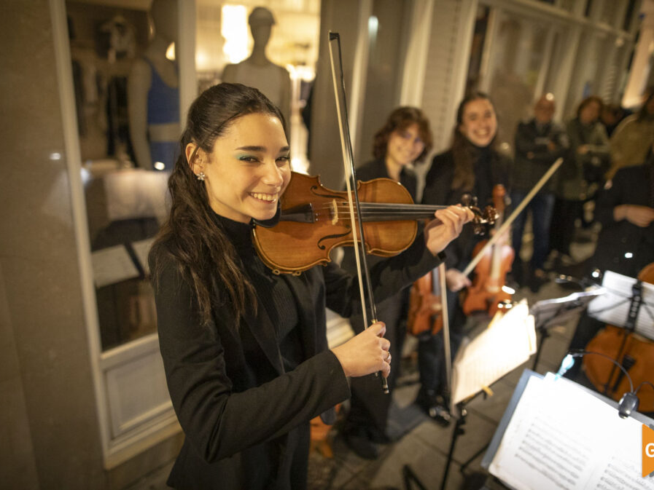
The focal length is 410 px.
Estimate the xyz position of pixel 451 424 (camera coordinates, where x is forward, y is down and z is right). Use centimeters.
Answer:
(266, 118, 82)

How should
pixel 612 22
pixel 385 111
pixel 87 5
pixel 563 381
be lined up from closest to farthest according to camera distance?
1. pixel 563 381
2. pixel 87 5
3. pixel 385 111
4. pixel 612 22

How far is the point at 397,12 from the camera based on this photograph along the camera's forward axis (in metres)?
3.08

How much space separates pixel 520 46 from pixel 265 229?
5.18 meters

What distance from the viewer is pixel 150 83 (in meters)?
1.94

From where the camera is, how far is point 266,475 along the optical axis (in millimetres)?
1259

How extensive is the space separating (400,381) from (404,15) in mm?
2778

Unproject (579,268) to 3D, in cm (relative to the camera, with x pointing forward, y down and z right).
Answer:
(479, 28, 304)

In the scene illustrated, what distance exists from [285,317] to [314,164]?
5.55ft

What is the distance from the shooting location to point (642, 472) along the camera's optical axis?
1.01m

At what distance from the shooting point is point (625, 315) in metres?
2.04

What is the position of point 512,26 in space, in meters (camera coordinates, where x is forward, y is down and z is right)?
(4.59, -2.50, 2.13)

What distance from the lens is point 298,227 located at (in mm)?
1209

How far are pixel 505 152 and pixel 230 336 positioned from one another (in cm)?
235

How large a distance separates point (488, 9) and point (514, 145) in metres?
1.34

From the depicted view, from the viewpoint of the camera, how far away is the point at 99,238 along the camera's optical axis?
6.33 feet

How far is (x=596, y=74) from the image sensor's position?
21.0 ft

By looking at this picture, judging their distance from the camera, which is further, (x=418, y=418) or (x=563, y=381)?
(x=418, y=418)

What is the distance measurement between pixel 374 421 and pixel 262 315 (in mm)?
1662

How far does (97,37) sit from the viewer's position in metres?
1.74

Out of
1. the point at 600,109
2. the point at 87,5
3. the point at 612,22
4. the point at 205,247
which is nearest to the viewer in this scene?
the point at 205,247

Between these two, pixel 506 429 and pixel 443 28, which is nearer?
pixel 506 429

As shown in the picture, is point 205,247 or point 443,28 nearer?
point 205,247
